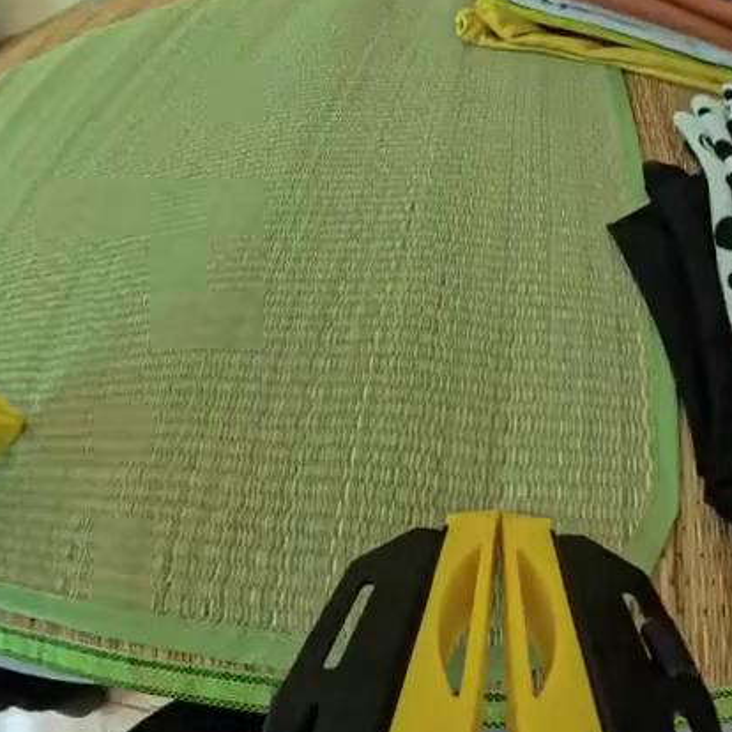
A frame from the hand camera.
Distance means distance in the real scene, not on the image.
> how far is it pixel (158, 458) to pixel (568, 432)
18.0 centimeters
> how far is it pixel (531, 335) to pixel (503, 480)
7.3 centimeters
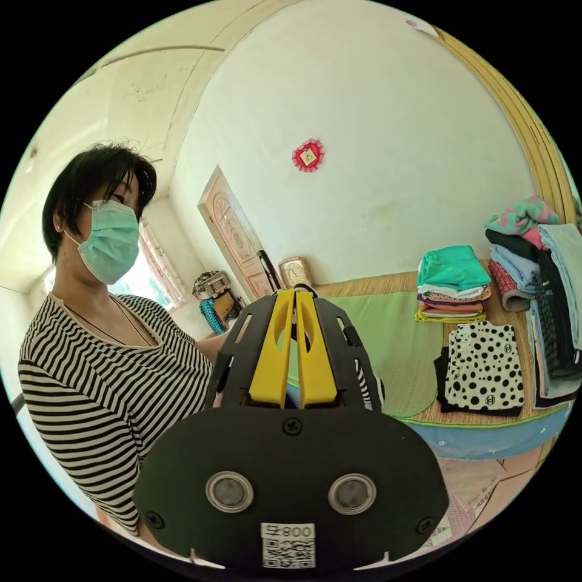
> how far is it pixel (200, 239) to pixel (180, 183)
107.6 centimeters
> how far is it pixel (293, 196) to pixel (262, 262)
89.4 centimeters
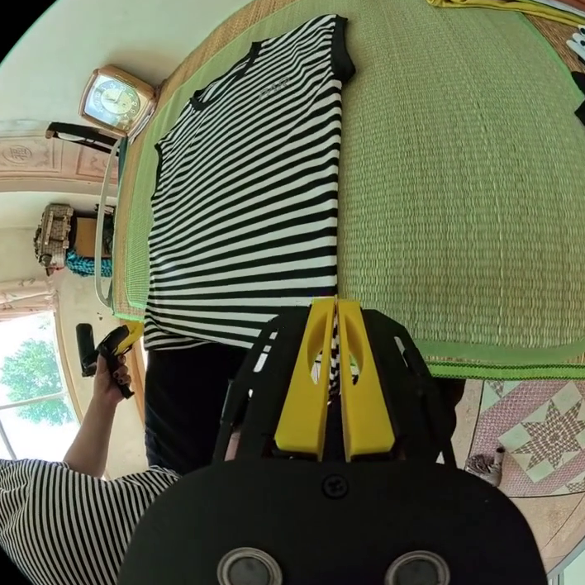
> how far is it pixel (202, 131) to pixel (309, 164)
34.1 centimeters
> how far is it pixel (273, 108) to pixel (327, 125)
12.8 centimeters
